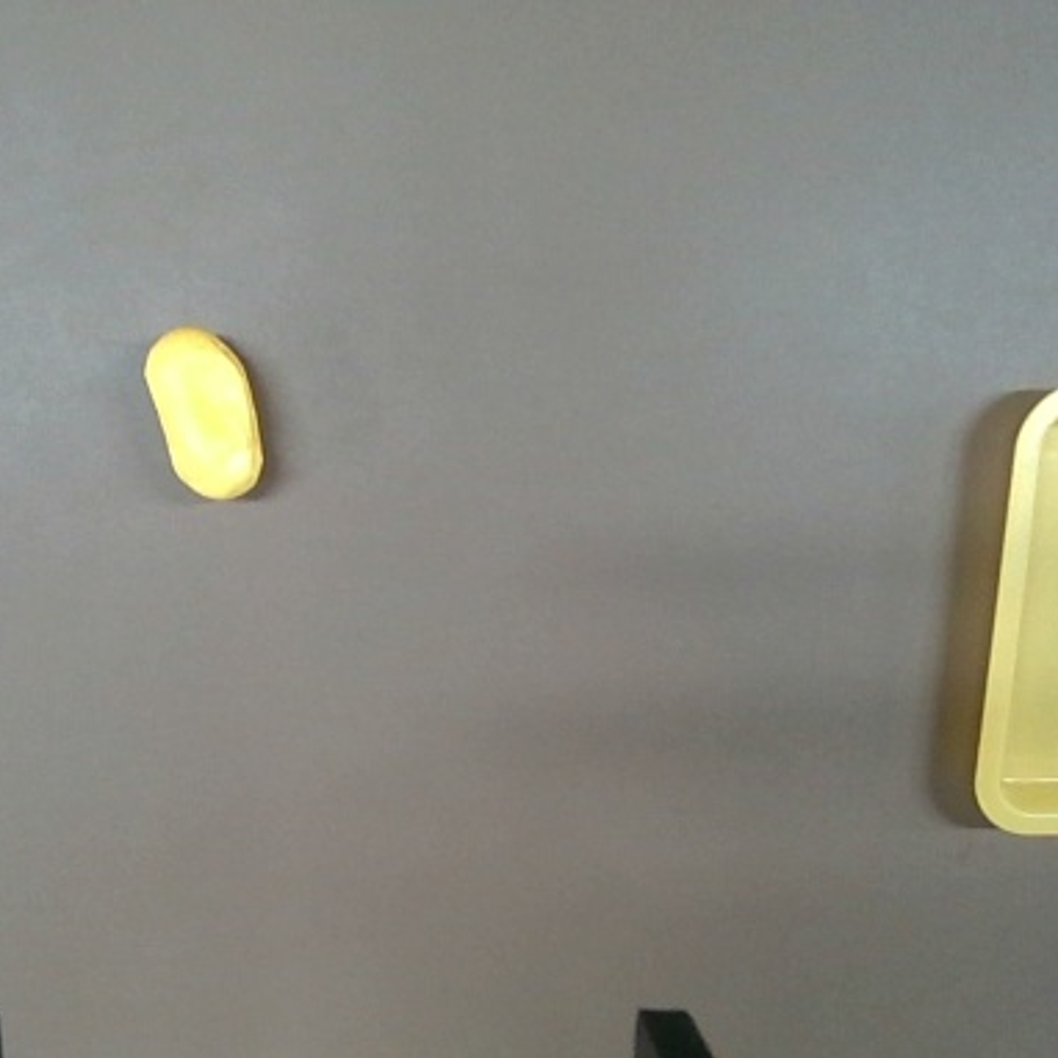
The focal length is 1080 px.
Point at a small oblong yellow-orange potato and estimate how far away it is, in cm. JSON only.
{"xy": [198, 380], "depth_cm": 57.1}
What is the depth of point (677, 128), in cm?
58.0
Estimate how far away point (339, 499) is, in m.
0.627
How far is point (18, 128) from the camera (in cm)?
58.7
